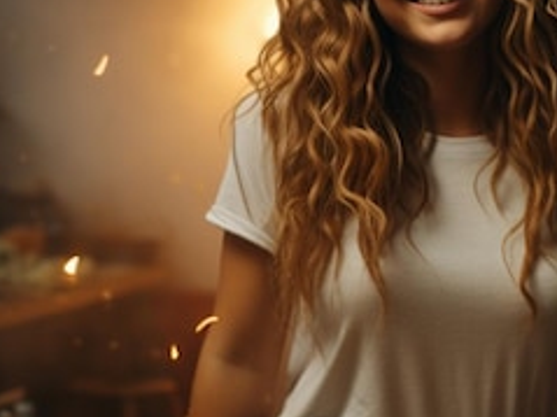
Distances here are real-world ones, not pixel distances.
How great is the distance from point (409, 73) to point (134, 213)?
63 cm

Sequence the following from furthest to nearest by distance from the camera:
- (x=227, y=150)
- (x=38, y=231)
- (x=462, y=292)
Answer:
(x=38, y=231)
(x=227, y=150)
(x=462, y=292)

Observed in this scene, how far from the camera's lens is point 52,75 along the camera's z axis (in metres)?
1.65

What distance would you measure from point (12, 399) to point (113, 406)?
0.21m

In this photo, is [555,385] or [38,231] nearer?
[555,385]

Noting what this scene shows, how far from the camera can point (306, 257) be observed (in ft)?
3.34

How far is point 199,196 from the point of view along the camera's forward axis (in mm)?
1544

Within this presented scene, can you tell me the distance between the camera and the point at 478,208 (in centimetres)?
101

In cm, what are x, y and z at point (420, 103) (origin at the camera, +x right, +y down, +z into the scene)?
(14, -10, 107)

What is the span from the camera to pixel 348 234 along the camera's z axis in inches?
40.0

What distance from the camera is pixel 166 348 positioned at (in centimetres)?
152

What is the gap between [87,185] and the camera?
5.47 ft

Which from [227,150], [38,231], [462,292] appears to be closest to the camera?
[462,292]

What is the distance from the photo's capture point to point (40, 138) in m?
1.69

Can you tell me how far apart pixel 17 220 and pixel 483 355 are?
998 mm

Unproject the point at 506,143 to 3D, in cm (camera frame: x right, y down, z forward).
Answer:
(21, -6, 103)

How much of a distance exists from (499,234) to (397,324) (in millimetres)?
123

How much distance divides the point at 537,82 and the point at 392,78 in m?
0.14

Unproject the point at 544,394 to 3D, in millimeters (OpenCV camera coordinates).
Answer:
(249, 176, 1030)

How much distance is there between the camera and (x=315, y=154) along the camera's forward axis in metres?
1.03

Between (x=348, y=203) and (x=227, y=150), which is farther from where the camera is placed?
(x=227, y=150)

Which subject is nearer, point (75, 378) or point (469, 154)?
point (469, 154)

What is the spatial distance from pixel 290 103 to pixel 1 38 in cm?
73
